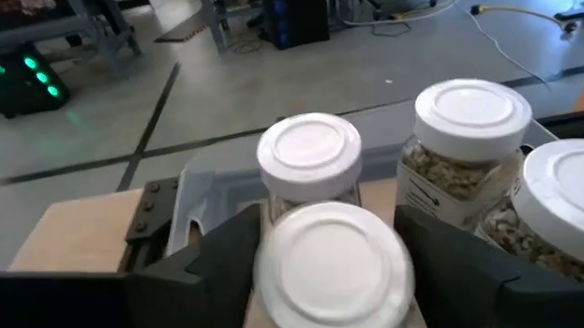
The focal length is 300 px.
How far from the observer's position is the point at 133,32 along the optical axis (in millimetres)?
3481

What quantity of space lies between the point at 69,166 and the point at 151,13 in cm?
318.7

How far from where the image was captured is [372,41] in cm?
245.7

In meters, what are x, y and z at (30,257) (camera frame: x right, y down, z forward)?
(-0.228, 0.082, 0.262)

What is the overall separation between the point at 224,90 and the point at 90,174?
104.4cm

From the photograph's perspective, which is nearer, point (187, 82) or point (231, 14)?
point (187, 82)

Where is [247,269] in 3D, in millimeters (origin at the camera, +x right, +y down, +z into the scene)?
(-13, 30, 87)

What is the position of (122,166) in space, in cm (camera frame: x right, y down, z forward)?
(-101.8, 1.5, 181.2)

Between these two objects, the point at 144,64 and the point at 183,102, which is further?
the point at 144,64

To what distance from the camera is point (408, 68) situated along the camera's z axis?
2.068 meters

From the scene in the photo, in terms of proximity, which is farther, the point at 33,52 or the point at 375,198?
the point at 33,52

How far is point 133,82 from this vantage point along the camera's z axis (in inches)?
105.98

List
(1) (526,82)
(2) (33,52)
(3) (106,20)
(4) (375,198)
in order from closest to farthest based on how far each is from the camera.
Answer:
(4) (375,198) → (1) (526,82) → (2) (33,52) → (3) (106,20)

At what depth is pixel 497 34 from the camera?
7.251ft

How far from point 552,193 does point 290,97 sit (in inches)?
78.41

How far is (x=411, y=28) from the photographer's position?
2503mm

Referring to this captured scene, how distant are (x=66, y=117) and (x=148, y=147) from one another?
1.080 m

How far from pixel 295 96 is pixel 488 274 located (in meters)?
2.040

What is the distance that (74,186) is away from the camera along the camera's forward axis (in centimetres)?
175.0

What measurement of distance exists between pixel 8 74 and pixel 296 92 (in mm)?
2287

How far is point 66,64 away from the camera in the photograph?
10.785ft

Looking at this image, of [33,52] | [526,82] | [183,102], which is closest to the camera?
[526,82]

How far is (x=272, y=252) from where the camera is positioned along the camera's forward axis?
0.082 meters
